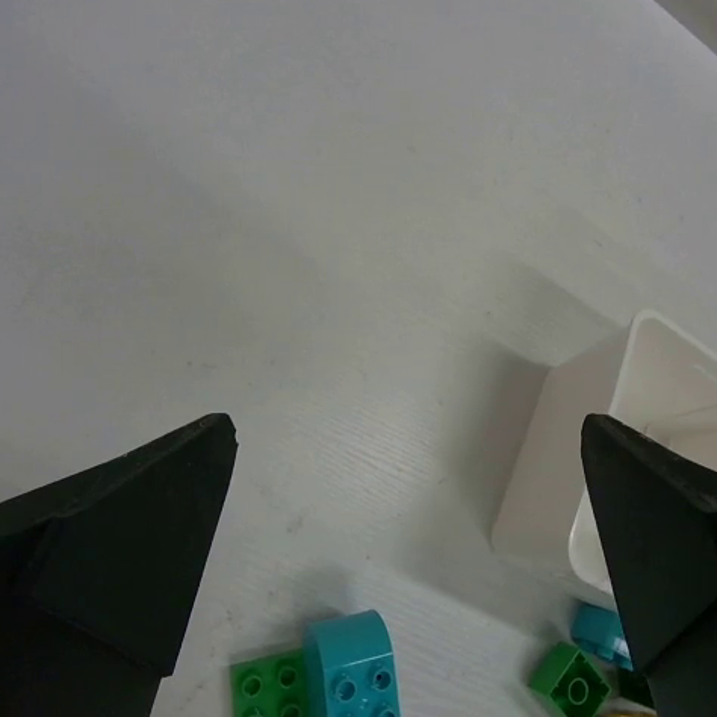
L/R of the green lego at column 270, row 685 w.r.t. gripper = Left
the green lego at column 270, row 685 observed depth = 0.267 meters
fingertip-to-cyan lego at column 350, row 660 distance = 0.148 meters
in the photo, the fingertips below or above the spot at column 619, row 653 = Above
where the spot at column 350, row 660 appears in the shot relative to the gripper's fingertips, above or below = Below
